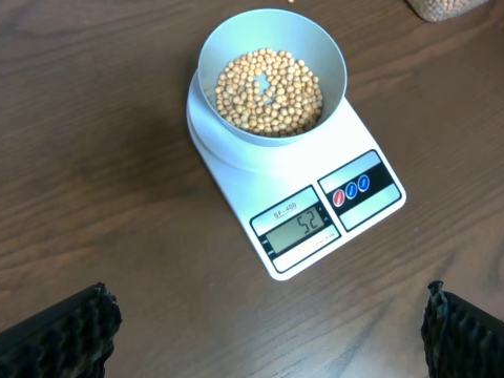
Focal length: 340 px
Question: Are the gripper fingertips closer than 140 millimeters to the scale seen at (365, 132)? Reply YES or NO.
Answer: NO

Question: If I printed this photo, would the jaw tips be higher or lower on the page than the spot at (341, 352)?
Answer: higher

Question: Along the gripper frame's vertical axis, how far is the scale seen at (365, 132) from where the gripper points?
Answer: 24 millimeters down

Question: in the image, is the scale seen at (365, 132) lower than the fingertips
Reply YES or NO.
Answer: NO

